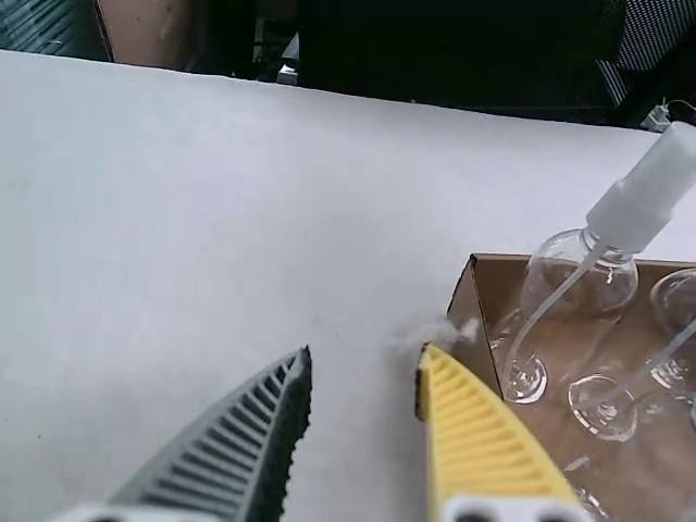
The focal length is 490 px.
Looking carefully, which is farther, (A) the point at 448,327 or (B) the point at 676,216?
(B) the point at 676,216

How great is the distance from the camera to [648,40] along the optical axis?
51.2 centimetres

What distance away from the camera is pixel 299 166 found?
36.5cm

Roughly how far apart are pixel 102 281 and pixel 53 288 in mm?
24

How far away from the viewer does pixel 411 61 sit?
0.564m

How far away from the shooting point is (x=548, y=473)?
0.312 ft

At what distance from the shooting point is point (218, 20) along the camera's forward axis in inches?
55.39

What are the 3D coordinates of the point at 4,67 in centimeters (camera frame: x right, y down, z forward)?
(-29.0, -16.4, 41.3)

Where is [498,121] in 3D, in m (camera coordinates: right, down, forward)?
(0.126, -0.119, 0.414)

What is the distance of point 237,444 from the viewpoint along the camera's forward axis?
0.296 ft

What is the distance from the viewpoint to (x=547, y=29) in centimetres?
49.0

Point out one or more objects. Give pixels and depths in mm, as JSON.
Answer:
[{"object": "capped bottle", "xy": [582, 272], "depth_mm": 192}]

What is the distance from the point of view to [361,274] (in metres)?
0.301

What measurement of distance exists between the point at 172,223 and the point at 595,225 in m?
0.242

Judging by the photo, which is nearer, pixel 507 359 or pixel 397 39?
pixel 507 359

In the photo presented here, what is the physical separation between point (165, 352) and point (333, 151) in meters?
0.201

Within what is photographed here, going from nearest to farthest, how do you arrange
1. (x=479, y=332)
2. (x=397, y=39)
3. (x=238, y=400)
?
(x=238, y=400) → (x=479, y=332) → (x=397, y=39)

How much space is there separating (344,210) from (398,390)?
136 millimetres
